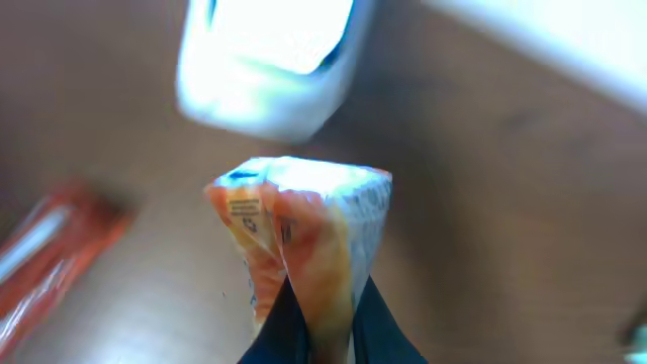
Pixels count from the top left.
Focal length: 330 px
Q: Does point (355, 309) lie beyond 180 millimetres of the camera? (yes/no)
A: no
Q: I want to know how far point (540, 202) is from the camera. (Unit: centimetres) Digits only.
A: 30.8
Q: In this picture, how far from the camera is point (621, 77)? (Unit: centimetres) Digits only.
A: 33.8
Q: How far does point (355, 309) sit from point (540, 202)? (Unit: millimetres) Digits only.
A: 308
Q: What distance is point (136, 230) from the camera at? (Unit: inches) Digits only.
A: 8.3
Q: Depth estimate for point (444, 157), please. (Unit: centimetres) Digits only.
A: 28.0
